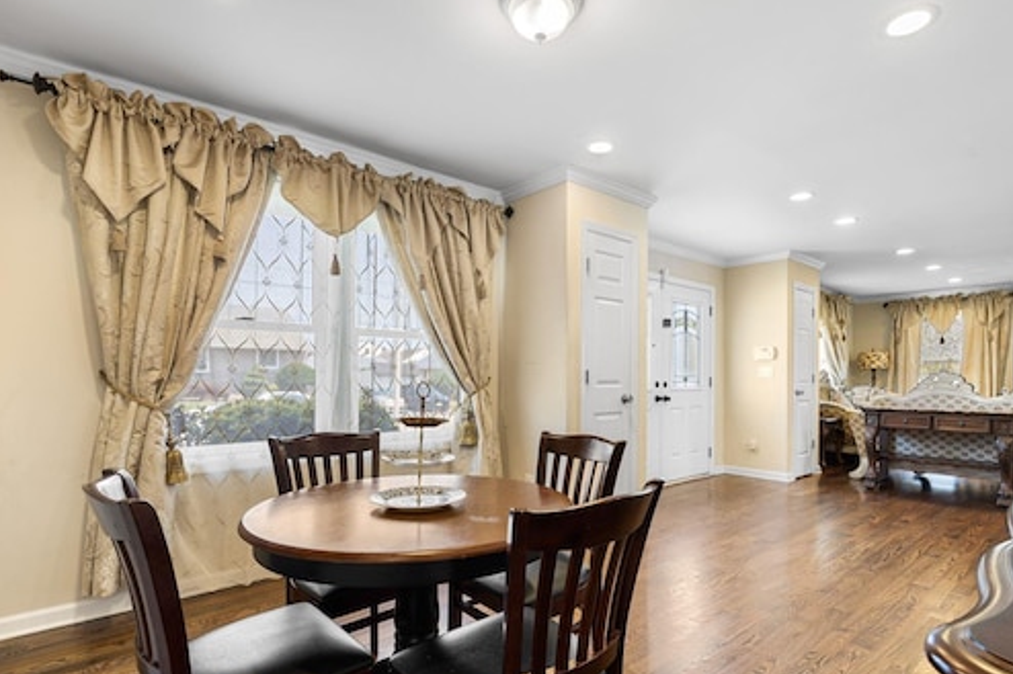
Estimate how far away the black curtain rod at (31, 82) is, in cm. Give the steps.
Edges: (0, 72), (58, 93)
Physical size ≈ 27.8 cm
Size in the image = sqrt((58 - 0)^2 + (93 - 72)^2) = 62 px
Focal length ≈ 540 px
Distance from the camera = focal length * physical size / size in the image = 540 * 27.8 / 62 = 242.1 cm
